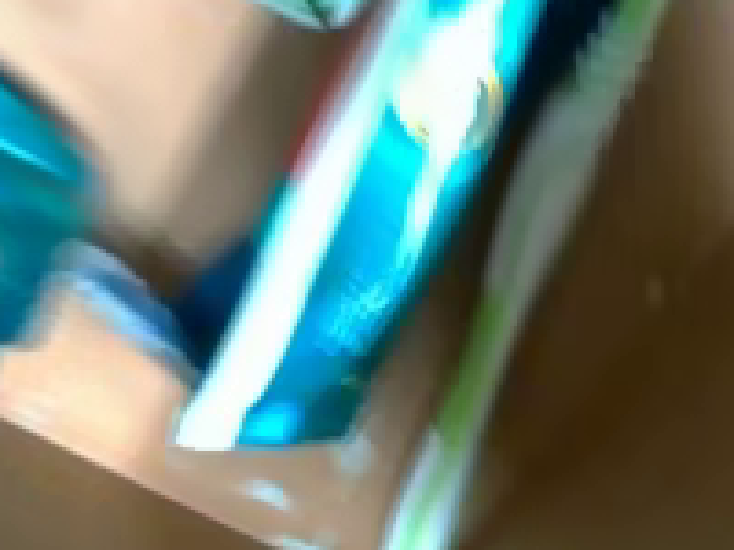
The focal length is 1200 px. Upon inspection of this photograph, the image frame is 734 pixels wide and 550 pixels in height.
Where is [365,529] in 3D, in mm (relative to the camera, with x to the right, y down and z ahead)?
(0, 52, 245)

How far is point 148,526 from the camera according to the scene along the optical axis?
231mm

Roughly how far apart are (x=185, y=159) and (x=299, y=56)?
0.027 m

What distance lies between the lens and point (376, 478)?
0.238 m

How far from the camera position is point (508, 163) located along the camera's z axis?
20.5 centimetres

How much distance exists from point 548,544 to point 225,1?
0.365ft

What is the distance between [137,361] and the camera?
226 millimetres

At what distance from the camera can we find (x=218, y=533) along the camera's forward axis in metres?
0.242

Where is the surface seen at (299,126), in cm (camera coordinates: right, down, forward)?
(-1.2, -2.5, 20.2)

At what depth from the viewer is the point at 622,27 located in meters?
0.192

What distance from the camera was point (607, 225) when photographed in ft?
0.694

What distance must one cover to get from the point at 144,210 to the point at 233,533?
73 mm

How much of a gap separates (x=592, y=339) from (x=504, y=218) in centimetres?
3.1

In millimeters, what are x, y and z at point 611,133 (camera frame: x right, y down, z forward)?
(41, -24, 203)

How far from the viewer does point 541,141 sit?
20.2 centimetres

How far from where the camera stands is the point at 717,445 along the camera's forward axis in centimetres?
18.8
